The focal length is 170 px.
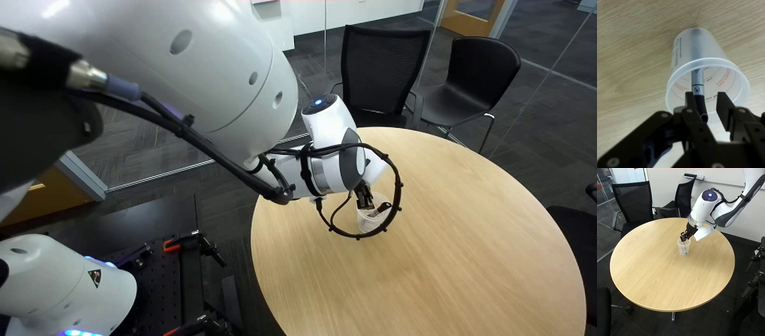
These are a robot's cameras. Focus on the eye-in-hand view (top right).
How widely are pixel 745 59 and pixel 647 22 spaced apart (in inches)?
6.68

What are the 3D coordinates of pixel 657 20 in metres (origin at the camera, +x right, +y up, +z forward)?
(-0.033, 0.087, 0.235)

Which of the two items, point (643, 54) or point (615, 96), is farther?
point (615, 96)

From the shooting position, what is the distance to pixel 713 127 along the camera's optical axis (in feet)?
1.39

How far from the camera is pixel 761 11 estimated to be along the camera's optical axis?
0.24 m

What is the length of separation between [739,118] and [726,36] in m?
0.17

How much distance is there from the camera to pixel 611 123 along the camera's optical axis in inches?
14.83

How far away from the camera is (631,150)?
87mm

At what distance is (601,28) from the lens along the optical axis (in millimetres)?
235

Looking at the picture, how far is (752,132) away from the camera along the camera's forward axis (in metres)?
0.10

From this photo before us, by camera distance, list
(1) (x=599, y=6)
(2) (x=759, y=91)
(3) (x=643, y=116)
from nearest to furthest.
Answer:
(1) (x=599, y=6) < (2) (x=759, y=91) < (3) (x=643, y=116)

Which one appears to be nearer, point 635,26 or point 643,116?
point 635,26

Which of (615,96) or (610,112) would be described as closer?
(615,96)

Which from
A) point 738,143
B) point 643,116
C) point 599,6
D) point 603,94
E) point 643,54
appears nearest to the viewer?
point 738,143

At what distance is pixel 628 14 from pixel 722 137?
1.218 ft

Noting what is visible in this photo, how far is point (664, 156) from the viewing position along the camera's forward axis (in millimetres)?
500

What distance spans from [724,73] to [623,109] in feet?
0.72

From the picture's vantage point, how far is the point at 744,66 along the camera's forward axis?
300mm

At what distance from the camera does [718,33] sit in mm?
256

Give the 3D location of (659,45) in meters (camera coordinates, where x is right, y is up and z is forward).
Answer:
(-0.032, 0.058, 0.259)

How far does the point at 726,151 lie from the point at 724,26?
7.93 inches

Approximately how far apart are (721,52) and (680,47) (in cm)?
5.2

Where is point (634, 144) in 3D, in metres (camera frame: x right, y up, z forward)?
(-0.025, -0.032, 0.091)
